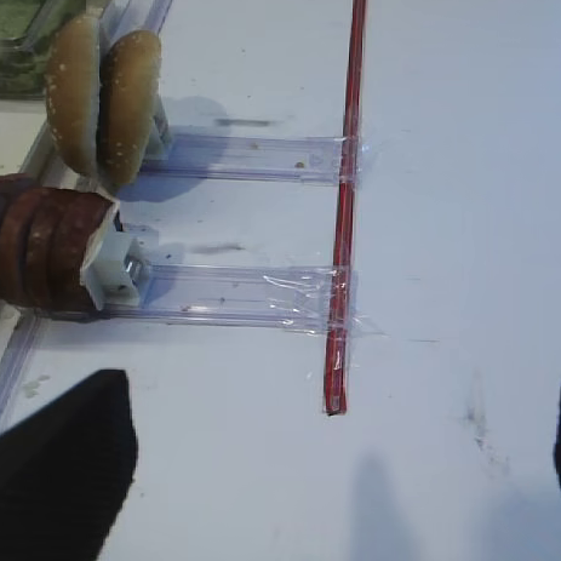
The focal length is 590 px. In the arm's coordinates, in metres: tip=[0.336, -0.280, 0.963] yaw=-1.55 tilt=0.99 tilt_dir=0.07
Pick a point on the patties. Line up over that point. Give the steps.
Patties: pixel (29, 241)
Spot straight below the gripper: (371, 554)
Offset right in the image ≈ -0.156 m
Offset up in the image ≈ 0.125 m
Image right, in the arm's axes = (cos(yaw), sin(yaw)) = (cos(-1.55), sin(-1.55)) = (0.021, -1.000)
Image up, in the arm's axes = (-sin(yaw), cos(yaw)) = (1.000, 0.021)
Move = offset right × image right + offset up × image up = -0.156 × (0.021, -1.000) + 0.125 × (1.000, 0.021) = (0.122, 0.159) m
New position = tip + move = (0.336, -0.280) + (0.122, 0.159) = (0.458, -0.121) m
Distance to move = √(0.122² + 0.159²) = 0.200 m
Lined up before the move (within 0.02 m)? 0.200 ≥ 0.02, so no
